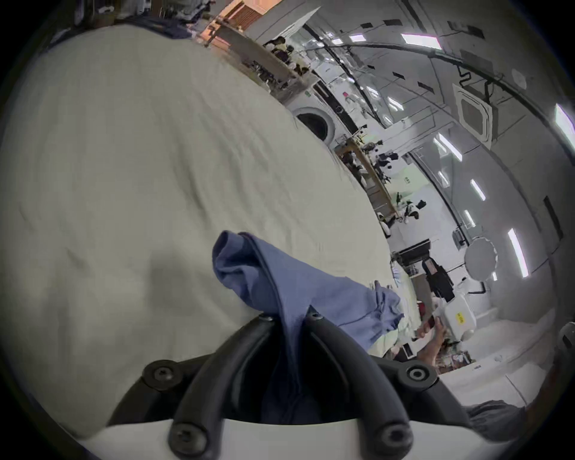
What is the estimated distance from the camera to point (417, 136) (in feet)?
15.92

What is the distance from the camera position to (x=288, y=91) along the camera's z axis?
1.14 meters

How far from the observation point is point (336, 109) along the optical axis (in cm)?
110.0

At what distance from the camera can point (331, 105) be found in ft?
3.52

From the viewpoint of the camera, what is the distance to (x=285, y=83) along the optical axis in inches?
43.06
